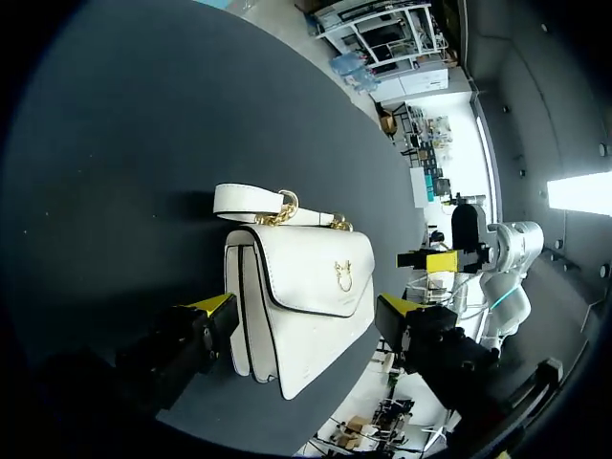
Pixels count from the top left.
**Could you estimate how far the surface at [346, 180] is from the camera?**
Close to 355 mm.

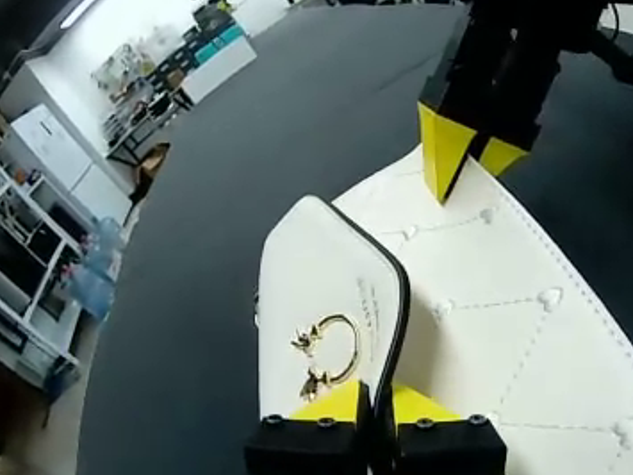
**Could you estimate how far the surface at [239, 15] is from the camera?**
Close to 4402 mm.

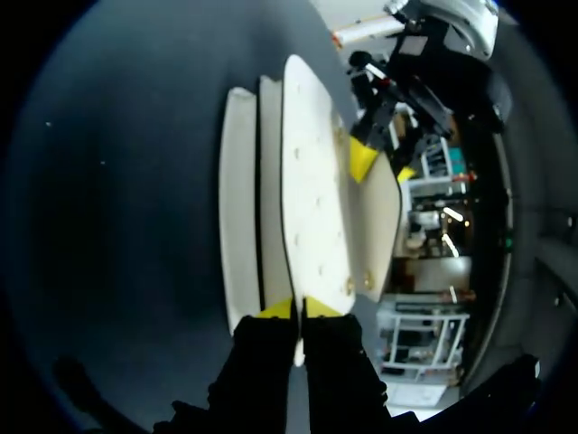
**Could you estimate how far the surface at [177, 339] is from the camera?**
Close to 83 mm.

